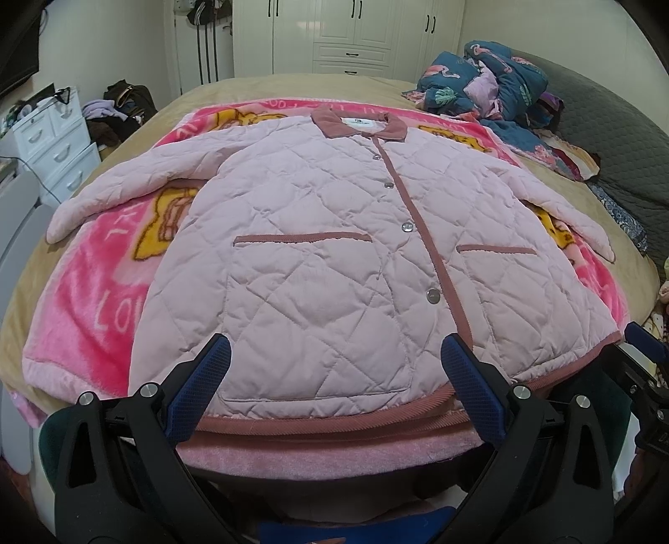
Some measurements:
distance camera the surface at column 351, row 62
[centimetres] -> 202.3 cm.
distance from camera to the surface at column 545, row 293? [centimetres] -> 23.2 cm.
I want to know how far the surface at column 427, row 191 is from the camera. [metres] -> 0.365 m.
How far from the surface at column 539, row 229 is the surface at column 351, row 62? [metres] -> 2.655 m.
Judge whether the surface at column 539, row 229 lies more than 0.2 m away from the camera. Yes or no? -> Yes.
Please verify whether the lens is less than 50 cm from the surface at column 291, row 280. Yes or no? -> Yes.
